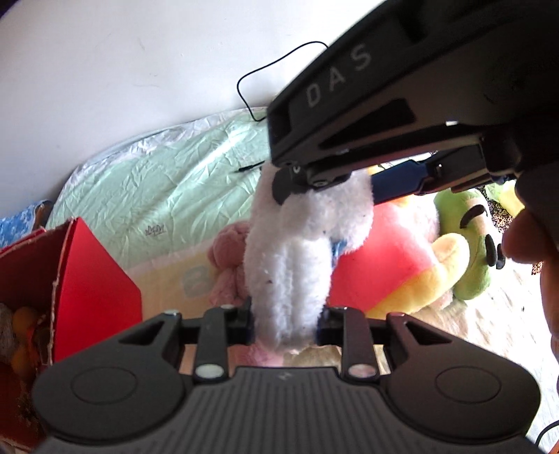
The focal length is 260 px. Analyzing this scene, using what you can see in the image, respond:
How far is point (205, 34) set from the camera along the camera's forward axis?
38.5cm

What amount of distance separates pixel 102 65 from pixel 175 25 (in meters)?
0.17

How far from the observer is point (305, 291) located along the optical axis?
0.10 meters

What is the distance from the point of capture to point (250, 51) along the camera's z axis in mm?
441

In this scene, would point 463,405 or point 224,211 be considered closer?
point 463,405

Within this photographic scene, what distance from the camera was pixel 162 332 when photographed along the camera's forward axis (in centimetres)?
7.6

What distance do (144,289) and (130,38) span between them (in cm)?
47.6

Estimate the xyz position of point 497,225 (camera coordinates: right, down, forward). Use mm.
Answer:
(477, -17, 452)

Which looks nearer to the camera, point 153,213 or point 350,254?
point 350,254

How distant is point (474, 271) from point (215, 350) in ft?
0.80

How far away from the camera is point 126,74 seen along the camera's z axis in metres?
0.39

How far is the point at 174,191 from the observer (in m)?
0.37

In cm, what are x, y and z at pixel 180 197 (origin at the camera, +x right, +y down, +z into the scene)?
(-15.8, -5.1, 35.9)

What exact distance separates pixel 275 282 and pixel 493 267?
23.5 centimetres

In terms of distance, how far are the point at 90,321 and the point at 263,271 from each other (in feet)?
0.50

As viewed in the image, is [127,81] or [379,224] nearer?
[379,224]

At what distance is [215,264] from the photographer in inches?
10.43

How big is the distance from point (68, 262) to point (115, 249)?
0.18m

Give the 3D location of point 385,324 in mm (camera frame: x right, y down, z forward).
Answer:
(38, 36, 91)

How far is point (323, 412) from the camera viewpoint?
4.6cm

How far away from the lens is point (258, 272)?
0.10 metres

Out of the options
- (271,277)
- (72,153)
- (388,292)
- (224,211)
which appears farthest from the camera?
(72,153)

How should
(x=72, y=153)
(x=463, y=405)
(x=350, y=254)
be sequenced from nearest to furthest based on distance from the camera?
(x=463, y=405), (x=350, y=254), (x=72, y=153)
